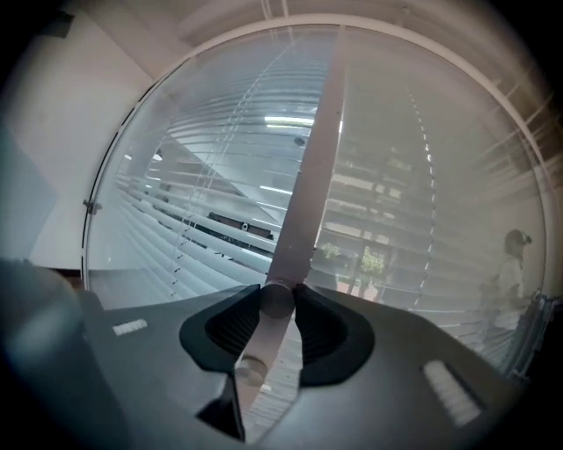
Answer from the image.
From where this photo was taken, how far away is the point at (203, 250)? 16.4 cm
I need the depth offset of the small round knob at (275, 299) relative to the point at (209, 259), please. -6.3 cm
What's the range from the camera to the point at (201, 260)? 16.2 cm
